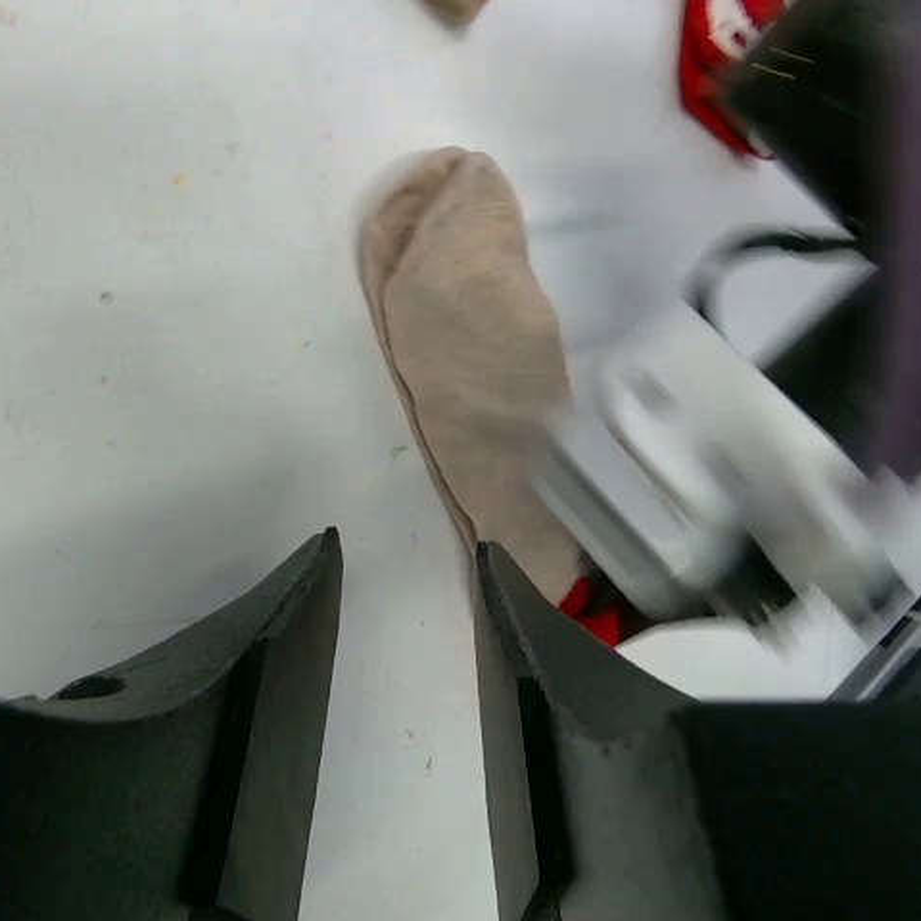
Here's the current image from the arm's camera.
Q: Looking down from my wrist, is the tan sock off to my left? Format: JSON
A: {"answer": false}
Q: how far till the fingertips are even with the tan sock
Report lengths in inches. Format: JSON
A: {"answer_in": 5}
